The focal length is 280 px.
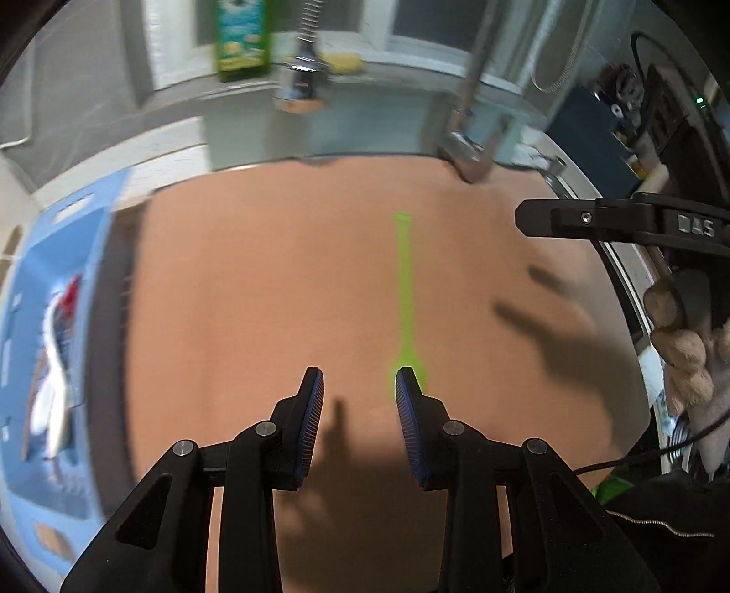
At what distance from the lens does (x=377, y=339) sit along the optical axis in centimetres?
19.8

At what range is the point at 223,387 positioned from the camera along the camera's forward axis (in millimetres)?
169

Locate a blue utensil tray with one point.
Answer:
(59, 328)

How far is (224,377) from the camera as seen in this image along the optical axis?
17.3cm

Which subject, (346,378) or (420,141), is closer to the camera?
(346,378)

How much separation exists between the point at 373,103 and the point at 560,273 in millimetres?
302

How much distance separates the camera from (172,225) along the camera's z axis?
23.1 cm

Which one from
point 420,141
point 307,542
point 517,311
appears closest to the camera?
point 307,542

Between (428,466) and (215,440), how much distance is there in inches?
5.94

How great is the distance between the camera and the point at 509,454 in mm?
67

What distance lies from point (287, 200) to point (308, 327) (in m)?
0.132

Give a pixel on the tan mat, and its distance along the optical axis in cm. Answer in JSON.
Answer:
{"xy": [273, 273], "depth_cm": 21.3}

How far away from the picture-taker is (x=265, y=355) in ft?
0.600

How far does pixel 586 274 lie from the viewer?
10.33 inches

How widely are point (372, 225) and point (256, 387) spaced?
167 millimetres

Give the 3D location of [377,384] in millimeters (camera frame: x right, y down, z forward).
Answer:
(11, 55, 183)

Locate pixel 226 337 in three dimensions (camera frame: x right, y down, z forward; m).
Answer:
(-0.096, 0.025, 0.185)

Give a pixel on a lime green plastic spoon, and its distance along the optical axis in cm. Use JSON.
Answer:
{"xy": [404, 292], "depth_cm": 21.8}

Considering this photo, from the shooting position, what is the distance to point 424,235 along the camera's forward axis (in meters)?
0.249

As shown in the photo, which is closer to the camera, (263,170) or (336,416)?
(336,416)
